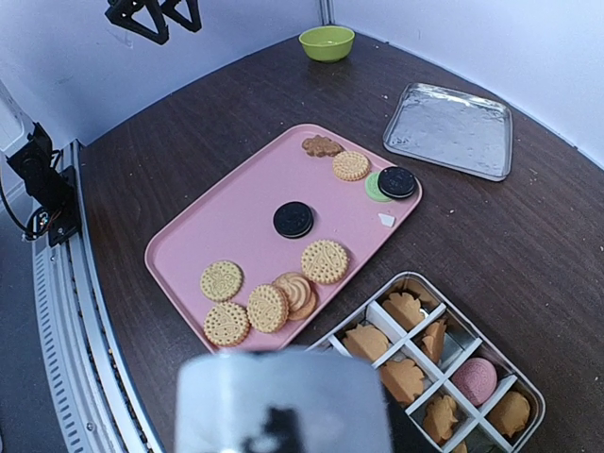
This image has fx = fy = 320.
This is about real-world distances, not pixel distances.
Q: Please compute the straight-line distance between the spot at pixel x=491, y=216 and the spot at pixel x=209, y=119. Tell me briefly.
A: About 0.475 metres.
Q: Relative to the camera, is the spot at pixel x=376, y=122 nearer than the spot at pixel x=491, y=216?
A: no
Q: depth from camera for the spot at pixel x=209, y=119
Tell me briefly.
A: 0.534 metres, roughly.
Q: Which one is closer to the lens, the spot at pixel x=348, y=166 or the spot at pixel x=394, y=339, in this image? Tell me briefly.
A: Should be the spot at pixel x=394, y=339.
Q: If you stretched a string from the spot at pixel x=38, y=158 straight to the spot at pixel x=348, y=166, how long would it be? Tell me briefly.
A: Somewhere around 0.465 metres.
Q: Say how far the spot at pixel x=244, y=237 is from the spot at pixel x=394, y=339. Tell me briefly.
A: Looks like 0.208 metres.
